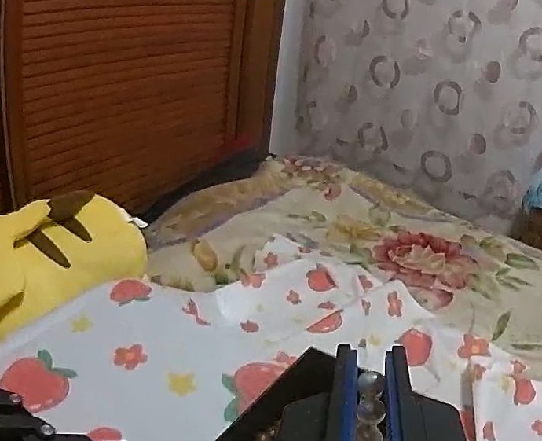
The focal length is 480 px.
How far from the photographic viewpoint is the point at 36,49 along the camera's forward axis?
857 mm

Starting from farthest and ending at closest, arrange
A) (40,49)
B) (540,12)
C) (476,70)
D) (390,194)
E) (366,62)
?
(366,62) > (476,70) > (540,12) > (390,194) > (40,49)

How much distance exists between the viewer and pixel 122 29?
1020 millimetres

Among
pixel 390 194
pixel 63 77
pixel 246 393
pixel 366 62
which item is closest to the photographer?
pixel 246 393

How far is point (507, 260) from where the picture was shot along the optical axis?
1186mm

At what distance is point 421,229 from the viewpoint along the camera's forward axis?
132.8 cm

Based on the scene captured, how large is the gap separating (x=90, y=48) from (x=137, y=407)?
2.741 ft

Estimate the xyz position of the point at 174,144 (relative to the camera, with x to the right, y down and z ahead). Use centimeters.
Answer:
(-26.6, -20.6, 129.6)

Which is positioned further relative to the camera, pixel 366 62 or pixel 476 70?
pixel 366 62

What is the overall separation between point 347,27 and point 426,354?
175.3 cm

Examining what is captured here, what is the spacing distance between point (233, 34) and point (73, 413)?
1.178 m

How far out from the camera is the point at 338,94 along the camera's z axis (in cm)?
228.9

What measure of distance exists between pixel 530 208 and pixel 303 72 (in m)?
1.289

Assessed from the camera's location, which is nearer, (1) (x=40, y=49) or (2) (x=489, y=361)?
(2) (x=489, y=361)

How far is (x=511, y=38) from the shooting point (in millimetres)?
1715

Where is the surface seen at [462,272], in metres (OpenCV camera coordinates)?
(0.475, 0.129, 1.140)

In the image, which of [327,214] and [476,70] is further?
[476,70]

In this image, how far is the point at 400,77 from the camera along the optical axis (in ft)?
6.793

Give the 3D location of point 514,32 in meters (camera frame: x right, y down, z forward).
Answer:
(0.964, -0.794, 1.701)

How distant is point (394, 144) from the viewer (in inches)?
86.37

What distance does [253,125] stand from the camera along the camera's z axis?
7.735ft

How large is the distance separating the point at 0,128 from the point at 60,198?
27.4cm

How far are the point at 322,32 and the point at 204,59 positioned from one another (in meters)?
1.139
